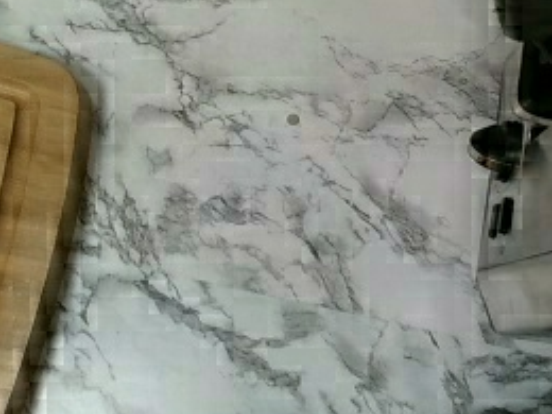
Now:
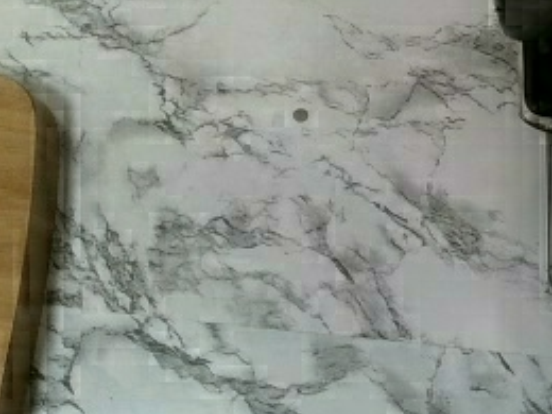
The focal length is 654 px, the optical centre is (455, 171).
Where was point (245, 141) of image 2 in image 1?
[245, 135]
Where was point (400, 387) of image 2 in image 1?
[348, 349]
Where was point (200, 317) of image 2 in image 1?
[195, 276]
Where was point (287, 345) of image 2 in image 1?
[262, 306]
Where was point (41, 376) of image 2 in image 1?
[63, 308]
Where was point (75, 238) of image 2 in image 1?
[98, 200]
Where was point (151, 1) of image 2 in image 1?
[179, 6]
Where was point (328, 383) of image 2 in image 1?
[291, 339]
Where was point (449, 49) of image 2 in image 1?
[422, 78]
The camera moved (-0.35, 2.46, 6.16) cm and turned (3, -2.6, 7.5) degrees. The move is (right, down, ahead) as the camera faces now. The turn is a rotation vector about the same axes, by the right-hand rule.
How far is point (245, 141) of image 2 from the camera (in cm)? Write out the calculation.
Match in image 1: (245, 135)
Lens distortion: small
Corrected for the turn = (245, 135) rotated by (-3, 2.6, -7.5) degrees = (277, 195)
Disparity in y = 195 − 141 = 54 px
Pixels from centre = 195 − 171 = 24 px
Depth = (focal length × move down − pixels from centre × move ahead) ÷ disparity = (654 × 2.46 − 24 × 6.16) ÷ 54 = (1608.84 − 147.84) ÷ 54 = 1461 ÷ 54 = 27.1 cm
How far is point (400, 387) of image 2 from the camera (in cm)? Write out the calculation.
Match in image 1: (348, 349)
Lens distortion: small
Corrected for the turn = (348, 349) rotated by (-3, 2.6, -7.5) degrees = (403, 396)
Disparity in y = 396 − 387 = 9 px, too small to triangulate
Depth by eye ≈ 24.7 cm
